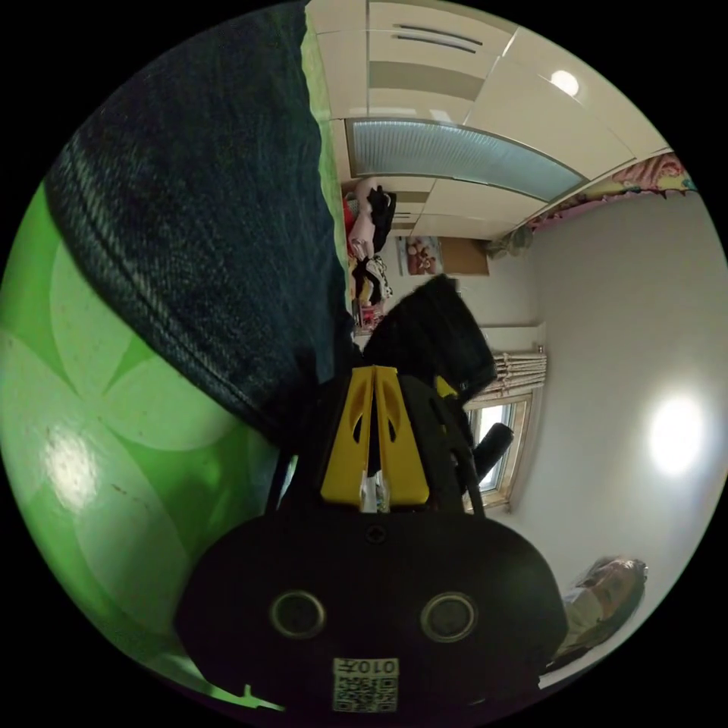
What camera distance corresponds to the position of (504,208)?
3.845ft

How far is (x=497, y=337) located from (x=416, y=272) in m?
1.17

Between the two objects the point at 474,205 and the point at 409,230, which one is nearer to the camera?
the point at 474,205

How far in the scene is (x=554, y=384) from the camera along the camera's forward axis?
6.558 ft

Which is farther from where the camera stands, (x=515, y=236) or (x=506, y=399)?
(x=506, y=399)

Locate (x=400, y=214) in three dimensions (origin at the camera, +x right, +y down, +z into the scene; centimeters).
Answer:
(27.8, -126.6, 143.8)

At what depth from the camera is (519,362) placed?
6.787 feet

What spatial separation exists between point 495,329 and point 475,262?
0.80m

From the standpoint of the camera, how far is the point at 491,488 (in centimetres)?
279.1

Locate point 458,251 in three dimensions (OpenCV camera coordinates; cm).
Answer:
(103.1, -133.5, 201.9)

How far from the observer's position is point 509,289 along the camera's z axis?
2104 millimetres

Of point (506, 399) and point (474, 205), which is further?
point (506, 399)

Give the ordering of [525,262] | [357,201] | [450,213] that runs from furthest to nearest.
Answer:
[525,262]
[450,213]
[357,201]

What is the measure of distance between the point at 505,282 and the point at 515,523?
127.97 inches

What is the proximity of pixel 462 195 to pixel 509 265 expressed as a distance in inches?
55.85

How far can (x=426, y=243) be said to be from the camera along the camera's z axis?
2013 mm

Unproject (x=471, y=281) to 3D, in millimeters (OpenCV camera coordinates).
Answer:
(1197, -1017, 2118)

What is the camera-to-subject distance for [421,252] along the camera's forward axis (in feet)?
6.72

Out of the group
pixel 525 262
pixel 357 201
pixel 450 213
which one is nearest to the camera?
pixel 357 201

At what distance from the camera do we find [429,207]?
4.321 ft

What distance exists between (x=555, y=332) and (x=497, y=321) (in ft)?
2.56

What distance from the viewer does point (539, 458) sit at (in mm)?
2144

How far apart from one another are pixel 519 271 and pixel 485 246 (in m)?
0.61
